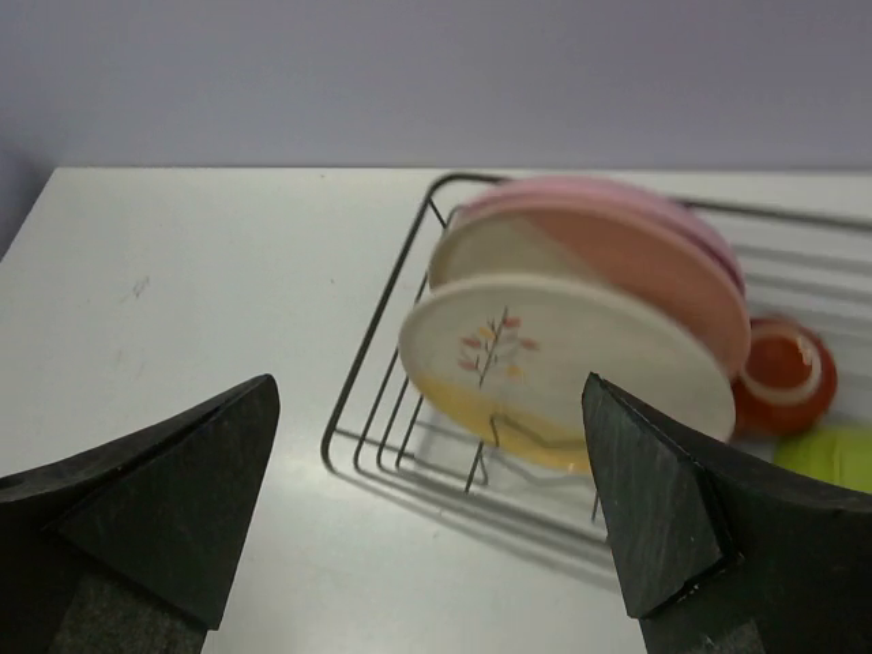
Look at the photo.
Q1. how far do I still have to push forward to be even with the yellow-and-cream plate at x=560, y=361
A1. 10.5 cm

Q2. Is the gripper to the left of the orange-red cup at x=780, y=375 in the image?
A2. yes

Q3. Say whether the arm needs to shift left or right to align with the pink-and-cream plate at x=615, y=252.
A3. right

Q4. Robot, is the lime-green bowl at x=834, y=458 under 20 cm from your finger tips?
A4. no

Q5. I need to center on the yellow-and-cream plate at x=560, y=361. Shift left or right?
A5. right

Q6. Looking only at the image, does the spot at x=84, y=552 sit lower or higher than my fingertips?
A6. lower

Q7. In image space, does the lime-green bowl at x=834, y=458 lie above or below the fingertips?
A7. below

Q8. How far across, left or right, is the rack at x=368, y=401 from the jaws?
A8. left 6.8 cm

